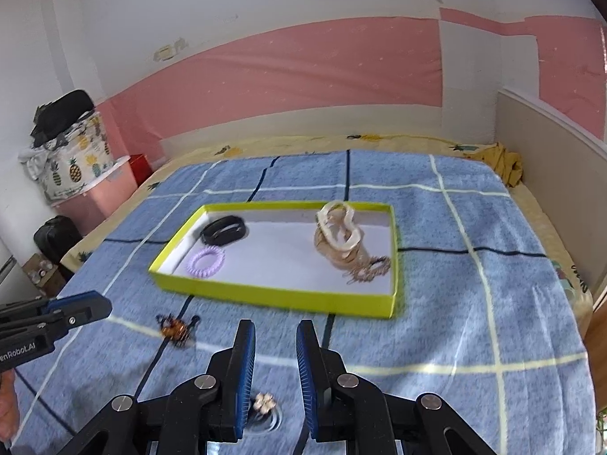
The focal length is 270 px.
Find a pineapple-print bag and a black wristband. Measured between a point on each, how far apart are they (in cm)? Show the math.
Pineapple-print bag: at (76, 158), depth ≈ 107.5 cm
Black wristband: at (227, 230), depth ≈ 36.8 cm
Difference in the image plane ≈ 108.2 cm
Depth difference = 107.5 - 36.8 = 70.7 cm
Distance = sqrt(difference in the image plane^2 + depth difference^2) = sqrt(108.2^2 + 70.7^2) = 129.3 cm
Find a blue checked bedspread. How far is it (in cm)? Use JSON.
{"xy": [484, 330], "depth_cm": 19.7}
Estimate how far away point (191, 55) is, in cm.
117.6
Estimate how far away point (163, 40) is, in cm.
112.0
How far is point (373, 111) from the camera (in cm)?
115.1
